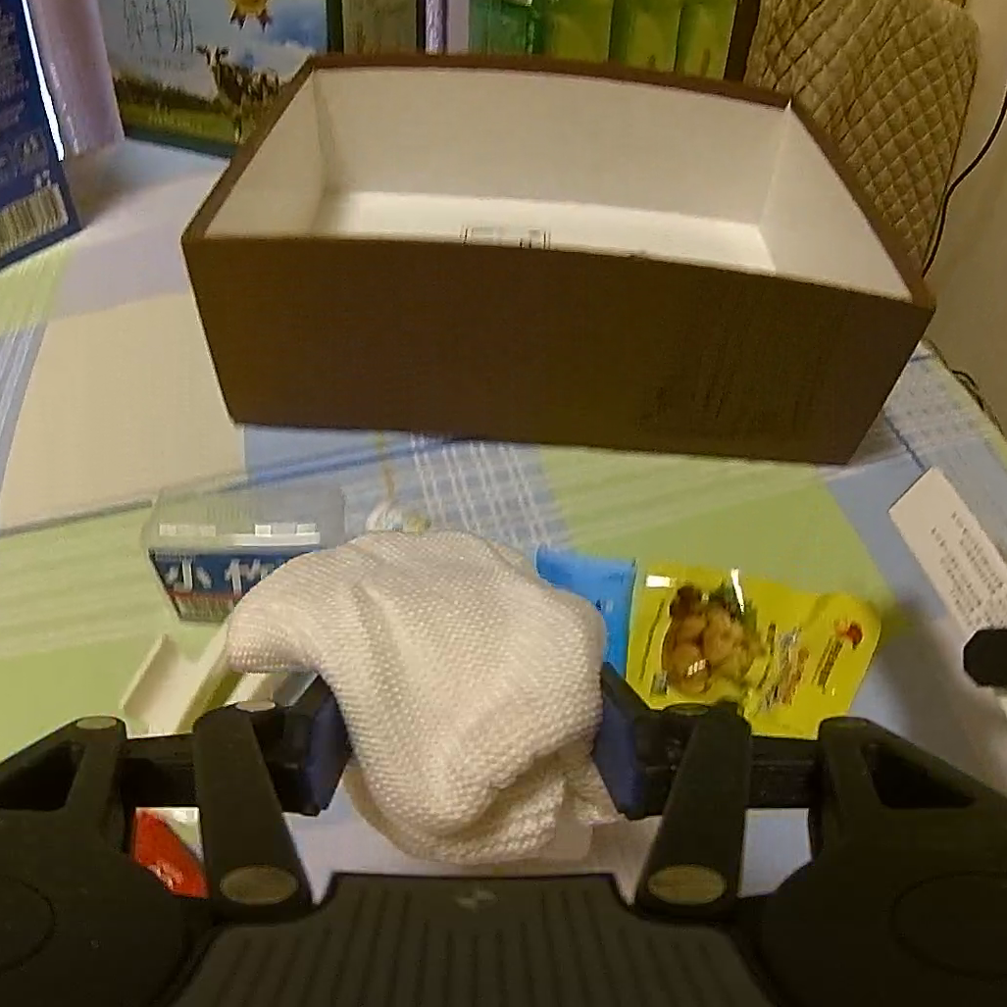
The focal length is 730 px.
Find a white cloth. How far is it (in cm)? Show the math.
Location: (435, 663)
Endpoints: (358, 775), (557, 589)
Size in pixels = √((557 − 358)² + (775 − 589)²) = 272 px
Physical size ≈ 5.2 cm
Depth = focal length × physical size ÷ size in pixels = 730 × 5.2 ÷ 272 = 14.0 cm
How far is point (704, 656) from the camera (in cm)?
28.5
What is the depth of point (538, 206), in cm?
51.6
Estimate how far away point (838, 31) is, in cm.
62.3
